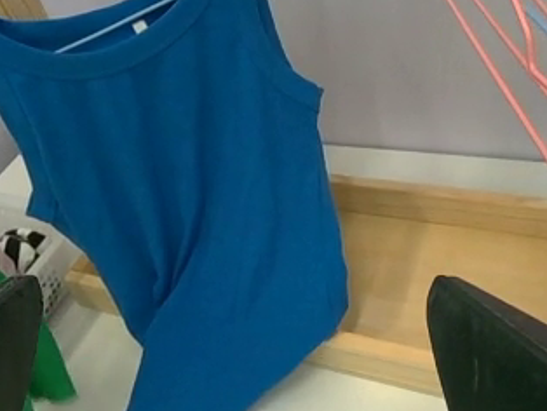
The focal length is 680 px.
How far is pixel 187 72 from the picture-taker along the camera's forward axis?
2.014ft

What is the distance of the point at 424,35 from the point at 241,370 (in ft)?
1.43

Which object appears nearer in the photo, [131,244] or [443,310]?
[443,310]

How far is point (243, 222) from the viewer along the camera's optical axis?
2.183 feet

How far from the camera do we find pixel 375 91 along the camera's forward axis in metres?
0.89

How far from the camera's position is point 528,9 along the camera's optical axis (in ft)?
2.41

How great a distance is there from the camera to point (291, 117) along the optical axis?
2.123 feet

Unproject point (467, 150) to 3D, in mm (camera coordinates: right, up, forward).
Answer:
(253, 72, 903)

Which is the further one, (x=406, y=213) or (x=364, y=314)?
(x=406, y=213)

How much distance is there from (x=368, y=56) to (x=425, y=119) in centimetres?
11.3

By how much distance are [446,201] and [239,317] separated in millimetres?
283

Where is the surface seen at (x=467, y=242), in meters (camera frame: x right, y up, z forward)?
(0.220, -0.043, 0.788)

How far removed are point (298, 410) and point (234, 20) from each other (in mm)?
381

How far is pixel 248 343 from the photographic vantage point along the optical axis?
2.209 feet

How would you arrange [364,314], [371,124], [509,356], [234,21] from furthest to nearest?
1. [371,124]
2. [364,314]
3. [234,21]
4. [509,356]

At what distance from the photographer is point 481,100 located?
2.756ft

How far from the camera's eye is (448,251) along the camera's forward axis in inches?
30.89

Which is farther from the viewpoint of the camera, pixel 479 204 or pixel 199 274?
pixel 479 204

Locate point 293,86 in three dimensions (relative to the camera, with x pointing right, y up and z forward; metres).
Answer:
(0.018, 0.113, 0.645)

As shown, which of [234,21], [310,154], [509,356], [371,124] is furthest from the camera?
[371,124]

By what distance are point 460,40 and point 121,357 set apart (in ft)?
1.75

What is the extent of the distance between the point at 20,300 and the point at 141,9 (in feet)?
1.66

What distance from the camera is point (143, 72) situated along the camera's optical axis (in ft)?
1.97
